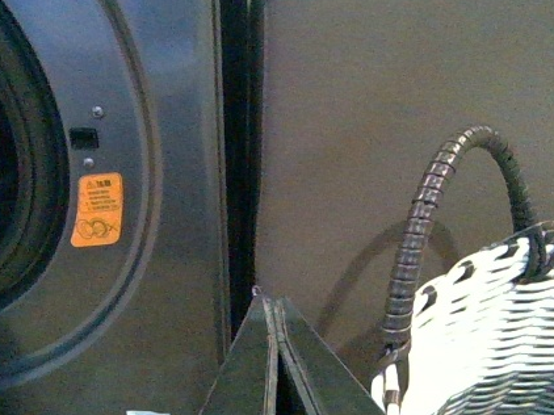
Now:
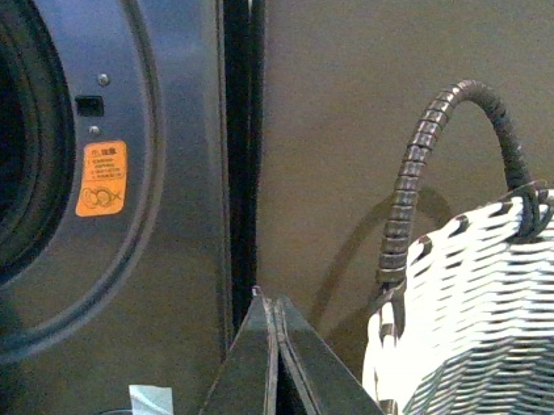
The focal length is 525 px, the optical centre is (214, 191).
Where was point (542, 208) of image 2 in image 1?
[549, 248]
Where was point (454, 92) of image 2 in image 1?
[463, 140]
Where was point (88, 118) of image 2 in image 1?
[82, 151]
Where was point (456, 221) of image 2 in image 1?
[461, 267]
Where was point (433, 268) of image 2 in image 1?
[439, 316]
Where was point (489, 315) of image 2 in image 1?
[493, 352]
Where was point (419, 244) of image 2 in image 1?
[424, 294]
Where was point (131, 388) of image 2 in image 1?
[129, 413]
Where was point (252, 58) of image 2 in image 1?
[252, 88]
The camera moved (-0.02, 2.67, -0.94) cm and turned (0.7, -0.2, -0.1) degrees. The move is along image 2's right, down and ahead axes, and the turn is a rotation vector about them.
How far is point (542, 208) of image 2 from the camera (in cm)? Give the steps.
Same point in image 1: (549, 248)
Lens distortion: small
Without the rotation = (549, 248) rotated by (-0.7, 0.2, 0.1) degrees = (552, 255)
Shift in y = 255 − 208 = 47 px
Pixels from centre = 255 − 191 = 64 px
Depth = (focal length × move down − pixels from centre × move ahead) ÷ shift = (525 × 2.67 − 64 × (-0.94)) ÷ 47 = (1401.75 − (-60.16)) ÷ 47 = 1461.91 ÷ 47 = 31.1 cm
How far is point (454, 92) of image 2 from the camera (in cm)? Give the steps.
Same point in image 1: (463, 140)
Lens distortion: small
Without the rotation = (463, 140) rotated by (-0.7, 0.2, 0.1) degrees = (465, 147)
Shift in y = 147 − 92 = 55 px
Pixels from centre = 147 − 191 = -44 px
Depth = (focal length × move down − pixels from centre × move ahead) ÷ shift = (525 × 2.67 − (-44) × (-0.94)) ÷ 55 = (1401.75 − 41.36) ÷ 55 = 1360.39 ÷ 55 = 24.7 cm
